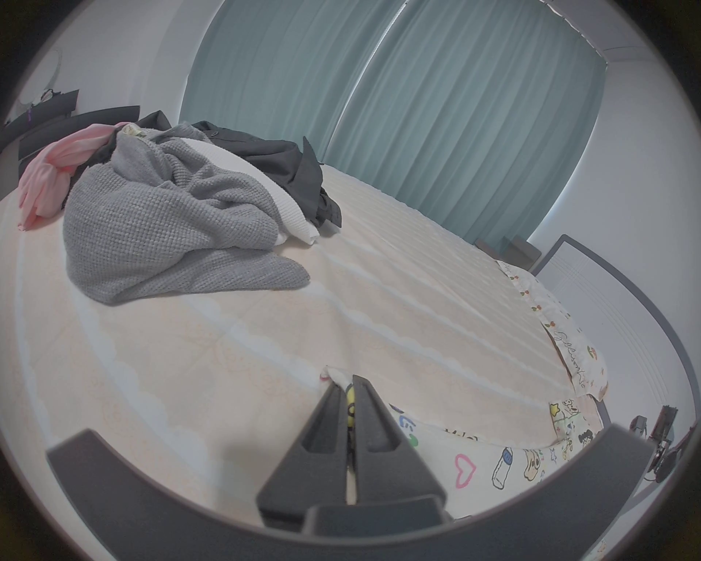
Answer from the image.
The distance between the lens and pixel x=424, y=355 is 17.5 cm.
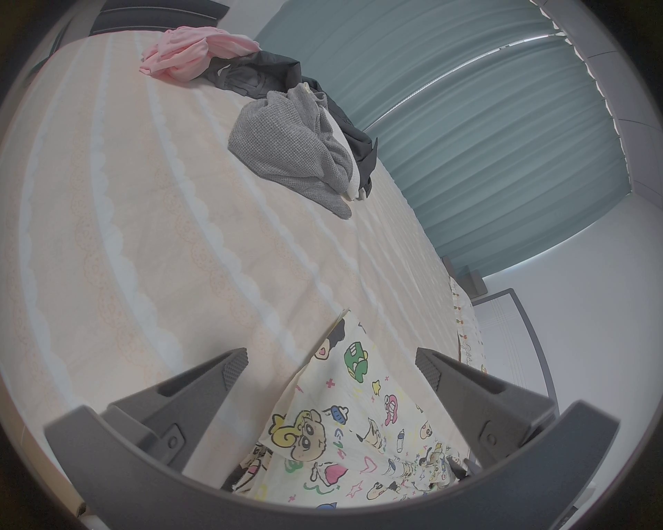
The distance between the lens and pixel x=247, y=122 is 17.0 cm.
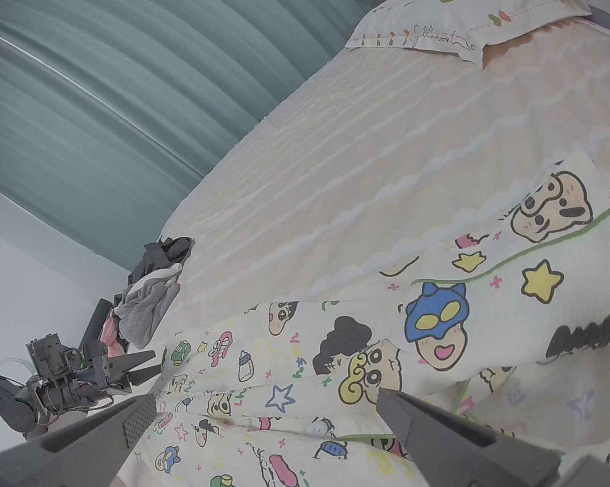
The distance between the lens and pixel x=317, y=448 is 11.4 cm.
